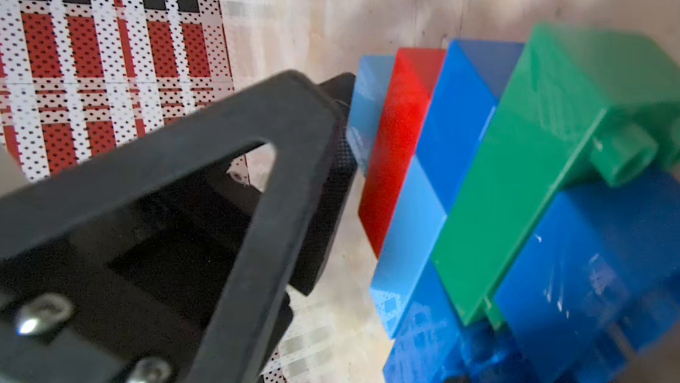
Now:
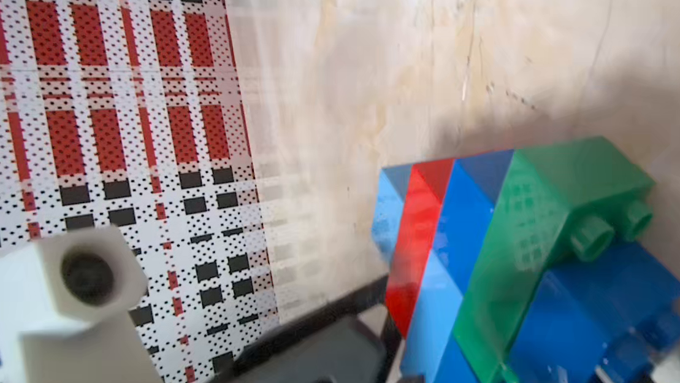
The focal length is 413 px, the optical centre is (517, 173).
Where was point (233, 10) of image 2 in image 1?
[230, 19]
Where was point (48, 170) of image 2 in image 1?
hidden
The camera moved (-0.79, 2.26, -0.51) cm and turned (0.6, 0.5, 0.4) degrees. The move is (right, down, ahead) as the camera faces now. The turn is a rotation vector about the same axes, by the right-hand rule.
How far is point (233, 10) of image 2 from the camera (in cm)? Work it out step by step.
In image 1: (230, 19)
Lens distortion: small, but non-square pixels can throw off triangulation
Estimated depth ~ 49.7 cm
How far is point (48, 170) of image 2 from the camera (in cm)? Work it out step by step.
In image 1: hidden, so can't triangulate
Estimated depth ~ 45.6 cm
